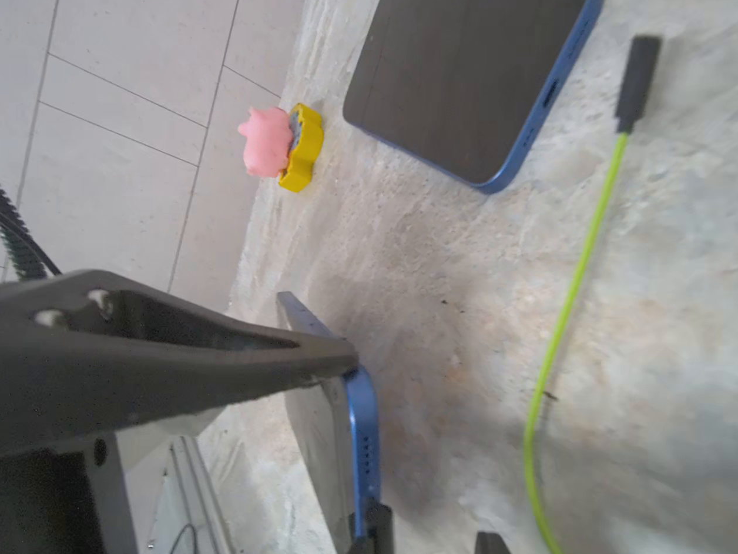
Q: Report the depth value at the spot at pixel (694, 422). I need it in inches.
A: Its depth is about 3.1 inches.
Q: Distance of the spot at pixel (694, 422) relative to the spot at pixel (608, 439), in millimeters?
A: About 21 millimeters.
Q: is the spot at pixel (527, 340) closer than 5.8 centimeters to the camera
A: No.
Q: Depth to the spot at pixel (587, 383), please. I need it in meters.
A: 0.101 meters.
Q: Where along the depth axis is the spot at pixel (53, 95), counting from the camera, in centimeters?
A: 40.3 centimeters.
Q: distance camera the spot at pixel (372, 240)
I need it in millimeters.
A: Around 215 millimeters.
